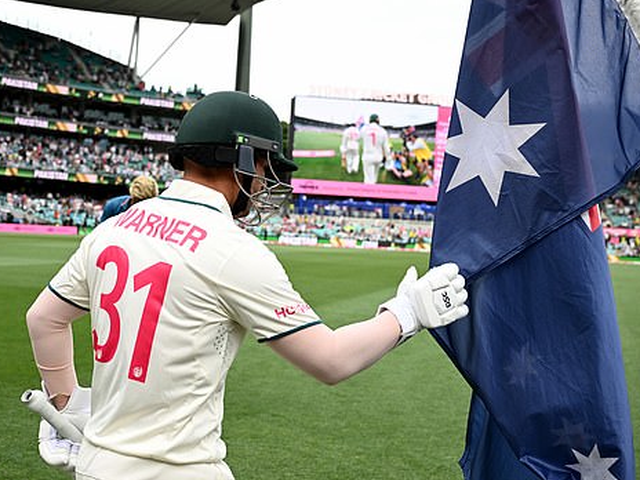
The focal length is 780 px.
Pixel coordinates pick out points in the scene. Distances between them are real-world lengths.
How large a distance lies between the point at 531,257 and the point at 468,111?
0.58 m

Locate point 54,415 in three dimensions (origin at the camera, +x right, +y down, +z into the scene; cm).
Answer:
(-92, 61, 272)

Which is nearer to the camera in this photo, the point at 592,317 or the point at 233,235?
the point at 233,235

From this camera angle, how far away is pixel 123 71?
64.3 m

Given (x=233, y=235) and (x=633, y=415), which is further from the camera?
(x=633, y=415)

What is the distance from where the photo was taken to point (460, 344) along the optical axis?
109 inches

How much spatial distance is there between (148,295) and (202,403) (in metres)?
0.34

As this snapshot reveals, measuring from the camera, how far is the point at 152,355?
2.14 meters

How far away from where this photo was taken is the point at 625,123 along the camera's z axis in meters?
2.68

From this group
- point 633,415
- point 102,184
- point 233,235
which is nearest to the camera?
point 233,235

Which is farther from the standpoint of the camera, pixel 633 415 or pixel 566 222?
pixel 633 415

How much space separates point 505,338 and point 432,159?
5757cm

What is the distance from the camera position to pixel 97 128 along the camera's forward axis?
58193 mm

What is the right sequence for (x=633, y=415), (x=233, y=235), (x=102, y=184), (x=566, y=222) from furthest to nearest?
(x=102, y=184), (x=633, y=415), (x=566, y=222), (x=233, y=235)

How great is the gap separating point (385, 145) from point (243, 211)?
57.4 m

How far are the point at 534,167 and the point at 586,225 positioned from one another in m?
0.27

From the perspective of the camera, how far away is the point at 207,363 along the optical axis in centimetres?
219

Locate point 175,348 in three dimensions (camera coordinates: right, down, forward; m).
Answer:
(-0.39, 0.30, 2.13)

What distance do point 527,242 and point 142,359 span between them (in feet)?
4.46

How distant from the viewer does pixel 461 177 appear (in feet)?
9.38

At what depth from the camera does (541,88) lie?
2.76m

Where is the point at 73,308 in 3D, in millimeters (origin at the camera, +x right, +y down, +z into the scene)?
(-813, 226, 2581)

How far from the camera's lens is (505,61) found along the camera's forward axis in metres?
2.83
